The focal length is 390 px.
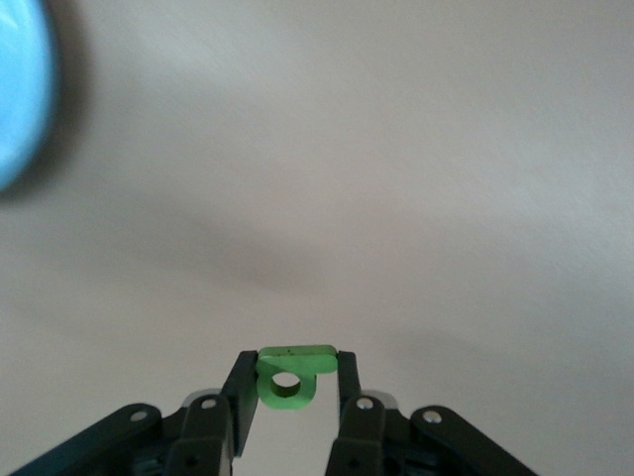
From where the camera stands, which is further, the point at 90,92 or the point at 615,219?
the point at 90,92

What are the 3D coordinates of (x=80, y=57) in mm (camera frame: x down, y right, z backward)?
(-119, -154, -245)

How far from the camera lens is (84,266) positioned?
0.28 meters

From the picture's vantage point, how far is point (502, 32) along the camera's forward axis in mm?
212

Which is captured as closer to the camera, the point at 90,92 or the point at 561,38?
the point at 561,38

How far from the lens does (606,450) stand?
0.26m

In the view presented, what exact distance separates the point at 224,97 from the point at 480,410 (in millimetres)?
272

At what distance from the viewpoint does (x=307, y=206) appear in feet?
0.82

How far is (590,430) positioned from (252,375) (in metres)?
0.25

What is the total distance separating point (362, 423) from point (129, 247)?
0.742ft

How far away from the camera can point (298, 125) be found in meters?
0.24

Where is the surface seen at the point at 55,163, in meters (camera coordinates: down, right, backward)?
(-0.055, -0.183, -0.263)

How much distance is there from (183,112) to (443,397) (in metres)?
0.26

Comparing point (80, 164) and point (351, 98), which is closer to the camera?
point (351, 98)

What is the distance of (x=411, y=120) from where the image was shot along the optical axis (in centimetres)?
23.0

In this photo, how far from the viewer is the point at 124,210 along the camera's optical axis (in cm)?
26.6

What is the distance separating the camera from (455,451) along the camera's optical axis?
9.5 centimetres

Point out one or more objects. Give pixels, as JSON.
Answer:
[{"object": "small green letter", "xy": [288, 381]}]
